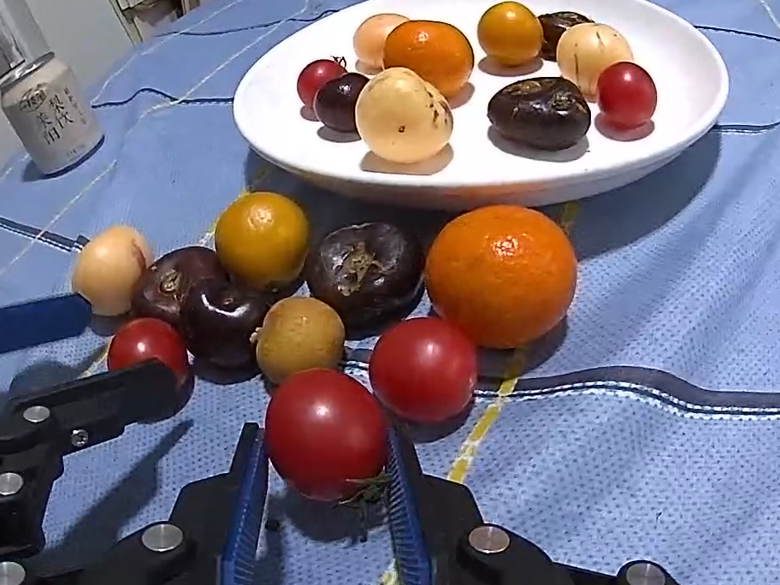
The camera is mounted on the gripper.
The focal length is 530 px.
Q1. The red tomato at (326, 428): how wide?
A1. approx. 2.8 cm

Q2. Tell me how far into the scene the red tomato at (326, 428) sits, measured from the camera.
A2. approx. 11.4 cm

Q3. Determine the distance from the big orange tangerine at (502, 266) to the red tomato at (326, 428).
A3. approx. 6.5 cm

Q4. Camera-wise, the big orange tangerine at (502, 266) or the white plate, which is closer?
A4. the big orange tangerine

